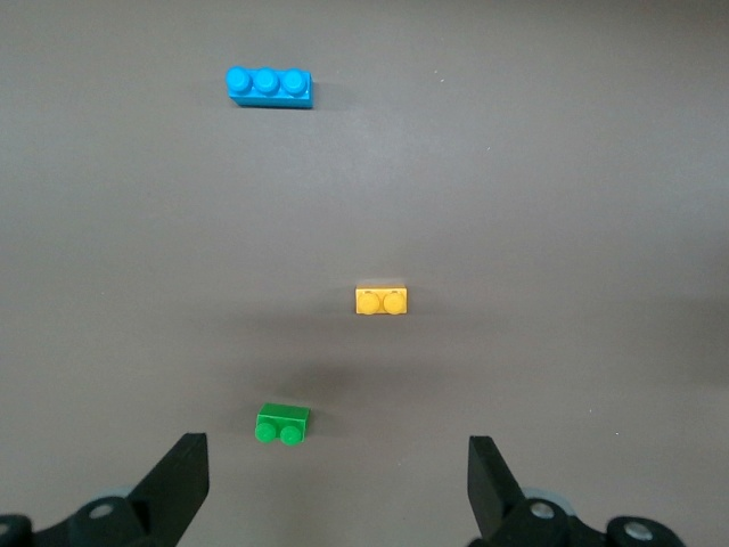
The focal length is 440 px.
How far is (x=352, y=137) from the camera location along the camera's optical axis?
0.552 m

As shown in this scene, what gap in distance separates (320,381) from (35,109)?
19.37 inches

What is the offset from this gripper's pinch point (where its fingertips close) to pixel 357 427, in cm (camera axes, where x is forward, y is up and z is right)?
(44.0, -14.2, -0.5)

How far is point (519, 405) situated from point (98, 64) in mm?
694

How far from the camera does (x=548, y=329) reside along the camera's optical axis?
589 millimetres

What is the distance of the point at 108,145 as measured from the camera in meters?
0.547

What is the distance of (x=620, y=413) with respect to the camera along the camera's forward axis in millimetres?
607

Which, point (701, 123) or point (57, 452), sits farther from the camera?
point (57, 452)

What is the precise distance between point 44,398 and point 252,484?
304mm

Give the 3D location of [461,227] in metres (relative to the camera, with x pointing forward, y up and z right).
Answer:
(0.569, 0.066, 0.121)

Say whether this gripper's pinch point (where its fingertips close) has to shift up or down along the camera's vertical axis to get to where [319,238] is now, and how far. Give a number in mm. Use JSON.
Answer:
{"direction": "up", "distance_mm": 113}

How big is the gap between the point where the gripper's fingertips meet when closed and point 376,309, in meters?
0.369

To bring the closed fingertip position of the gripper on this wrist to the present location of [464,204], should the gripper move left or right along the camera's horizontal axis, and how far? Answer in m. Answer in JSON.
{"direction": "right", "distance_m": 0.133}

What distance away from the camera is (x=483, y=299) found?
582 mm

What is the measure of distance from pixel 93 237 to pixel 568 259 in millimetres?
617

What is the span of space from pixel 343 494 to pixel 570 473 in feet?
1.053

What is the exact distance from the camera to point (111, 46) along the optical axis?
530mm

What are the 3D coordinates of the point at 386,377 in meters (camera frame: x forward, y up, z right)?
(0.594, -0.134, 0.025)

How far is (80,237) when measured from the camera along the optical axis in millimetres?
563

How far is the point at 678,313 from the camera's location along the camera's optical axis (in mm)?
588

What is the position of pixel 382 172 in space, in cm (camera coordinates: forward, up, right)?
(55.9, 13.4, 1.8)

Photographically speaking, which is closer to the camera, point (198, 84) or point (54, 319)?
point (198, 84)

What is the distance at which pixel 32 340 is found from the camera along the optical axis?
58.1cm

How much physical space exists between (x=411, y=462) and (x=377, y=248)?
0.300 m
